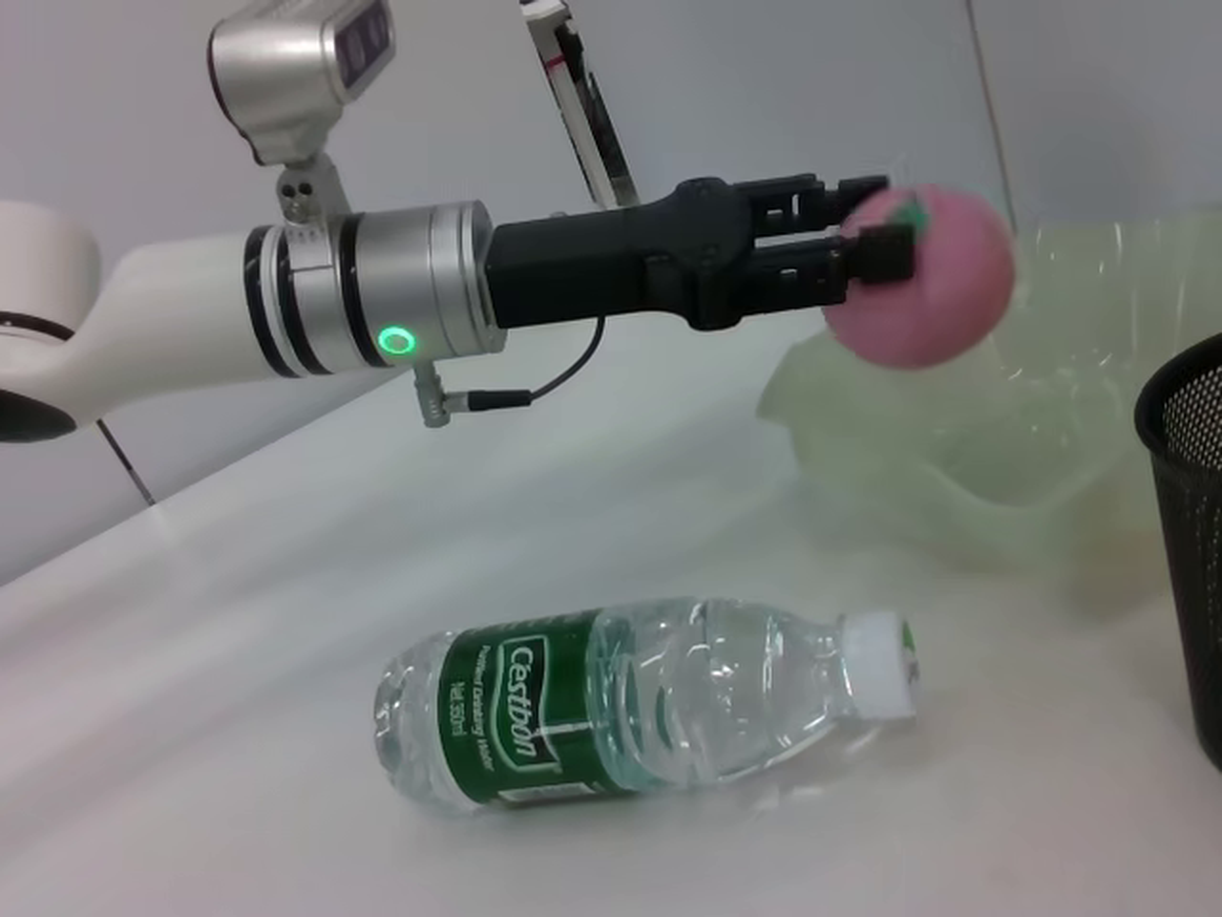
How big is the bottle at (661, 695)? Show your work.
True span ≈ 18.3 cm
Edges: (374, 726), (917, 668)
Span in pixels = √((917 - 374)² + (726 - 668)²) = 546 px
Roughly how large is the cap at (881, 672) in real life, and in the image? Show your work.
True span ≈ 3.2 cm
Edges: (873, 612), (888, 719)
Span in pixels = √((888 - 873)² + (719 - 612)²) = 108 px
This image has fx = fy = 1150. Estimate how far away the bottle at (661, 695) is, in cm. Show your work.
Distance = focal length × true span / span in pixels = 1150 × 18.3 / 546 = 38.5 cm
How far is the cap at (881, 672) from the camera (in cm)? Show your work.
Distance = focal length × true span / span in pixels = 1150 × 3.2 / 108 = 34.1 cm
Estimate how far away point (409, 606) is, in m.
0.565
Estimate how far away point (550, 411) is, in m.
0.721
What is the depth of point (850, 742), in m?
0.381
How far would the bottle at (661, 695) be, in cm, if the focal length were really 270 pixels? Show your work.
Distance = focal length × true span / span in pixels = 270 × 18.3 / 546 = 9.0 cm
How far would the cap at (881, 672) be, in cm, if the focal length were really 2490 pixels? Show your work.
Distance = focal length × true span / span in pixels = 2490 × 3.2 / 108 = 73.8 cm
